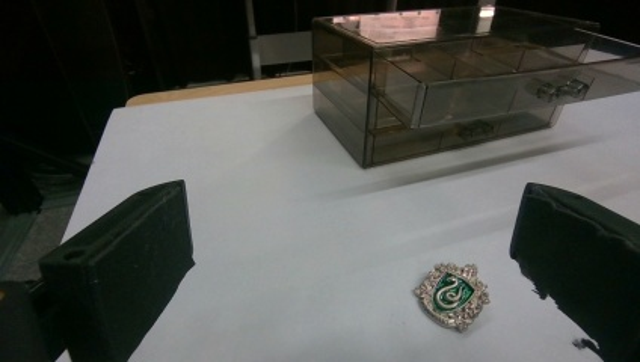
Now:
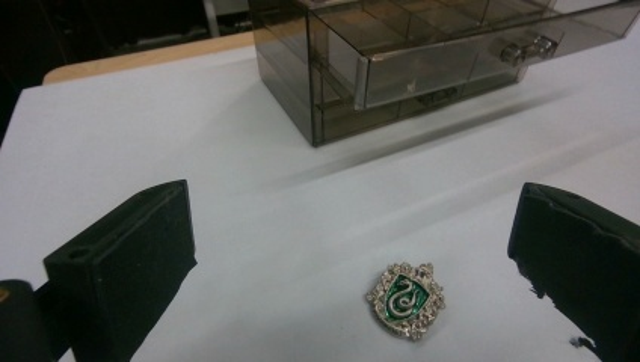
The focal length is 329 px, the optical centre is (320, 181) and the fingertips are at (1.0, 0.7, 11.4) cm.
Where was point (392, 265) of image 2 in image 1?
[439, 265]
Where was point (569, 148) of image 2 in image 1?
[604, 184]
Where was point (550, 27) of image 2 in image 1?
[581, 74]
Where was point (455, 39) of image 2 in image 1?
[497, 76]
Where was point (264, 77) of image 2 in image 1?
[318, 110]
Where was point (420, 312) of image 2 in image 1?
[466, 305]
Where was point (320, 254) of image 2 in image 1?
[371, 254]
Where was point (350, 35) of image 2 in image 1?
[408, 70]
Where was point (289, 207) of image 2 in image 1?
[341, 215]
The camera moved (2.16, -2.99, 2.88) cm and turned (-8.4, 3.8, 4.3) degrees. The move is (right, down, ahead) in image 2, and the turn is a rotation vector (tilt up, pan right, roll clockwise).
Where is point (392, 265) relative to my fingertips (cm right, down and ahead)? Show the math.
Match in image 1: (439, 265)
Lens distortion: small
Corrected for the turn = (439, 265) rotated by (8.4, -3.8, -4.3) degrees = (416, 206)
Parallax in y = 206 - 265 = -59 px
Pixels from centre = 206 - 181 = 25 px
Depth = (focal length · move down - pixels from centre · move ahead) / parallax = (329 · (-2.99) - 25 · 2.88) / (-59) = (-983.71 - 72) / (-59) = -1055.71 / (-59) = 17.9 cm
Right of the camera = (x - centre x) · depth / focal length = (392 - 320) · 17.9 / 329 = 3.9 cm
Down from the camera = (y - centre y) · depth / focal length = (265 - 181) · 17.9 / 329 = 4.6 cm
Offset = (right, down, depth) - fingertips = (3.9, 4.6, 17.9) - (1.0, 0.7, 11.4) = (2.9, 3.9, 6.5) cm
Between the fingers? no
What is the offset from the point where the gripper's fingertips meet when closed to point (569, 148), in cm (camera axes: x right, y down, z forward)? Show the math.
Match in image 1: (604, 184)
Lens distortion: small
Corrected for the turn = (604, 184) rotated by (8.4, -3.8, -4.3) degrees = (569, 117)
Parallax in y = 117 - 148 = -31 px
Pixels from centre = 117 - 181 = -64 px
Depth = (focal length · move down - pixels from centre · move ahead) / parallax = (329 · (-2.99) - (-64) · 2.88) / (-31) = (-983.71 - (-184.32)) / (-31) = -799.39 / (-31) = 25.8 cm
Right of the camera ≈ 19.8 cm
Down from the camera ≈ -2.6 cm
Offset = (right, down, depth) - fingertips = (19.8, -2.6, 25.8) - (1.0, 0.7, 11.4) = (18.8, -3.3, 14.4) cm
Between the fingers? no
